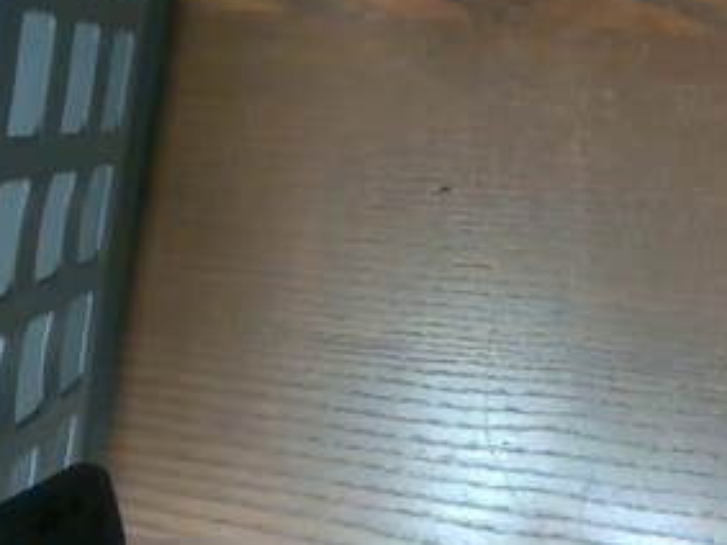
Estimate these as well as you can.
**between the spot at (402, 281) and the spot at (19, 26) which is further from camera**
spot at (402, 281)

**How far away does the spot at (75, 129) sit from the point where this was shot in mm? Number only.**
228

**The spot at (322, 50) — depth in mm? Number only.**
271

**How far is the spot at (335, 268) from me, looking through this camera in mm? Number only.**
283

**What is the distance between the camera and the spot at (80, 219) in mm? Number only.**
243

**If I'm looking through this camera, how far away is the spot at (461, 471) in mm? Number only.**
284

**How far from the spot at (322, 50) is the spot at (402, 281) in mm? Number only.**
79

